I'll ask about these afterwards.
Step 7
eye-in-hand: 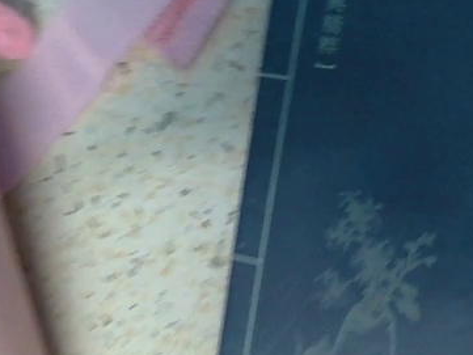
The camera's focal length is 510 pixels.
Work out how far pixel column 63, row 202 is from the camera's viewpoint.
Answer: 16.5 cm
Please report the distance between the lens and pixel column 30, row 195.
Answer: 16.9 cm
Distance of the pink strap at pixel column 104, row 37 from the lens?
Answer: 15.9 cm
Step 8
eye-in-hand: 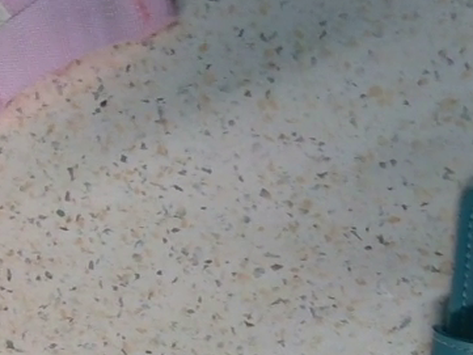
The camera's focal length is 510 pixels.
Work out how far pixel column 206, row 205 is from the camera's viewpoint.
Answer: 17.4 cm
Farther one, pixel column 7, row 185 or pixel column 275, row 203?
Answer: pixel column 7, row 185
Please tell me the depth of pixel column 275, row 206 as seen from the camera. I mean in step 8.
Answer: 16.7 cm
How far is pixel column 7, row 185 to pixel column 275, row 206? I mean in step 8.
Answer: 10.4 cm
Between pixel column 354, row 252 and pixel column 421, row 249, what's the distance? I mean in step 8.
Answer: 2.0 cm
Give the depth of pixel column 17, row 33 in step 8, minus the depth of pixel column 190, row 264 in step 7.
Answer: 3.9 cm
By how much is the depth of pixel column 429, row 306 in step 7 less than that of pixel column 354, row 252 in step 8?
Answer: 3.4 cm
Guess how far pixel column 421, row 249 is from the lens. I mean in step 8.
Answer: 15.4 cm
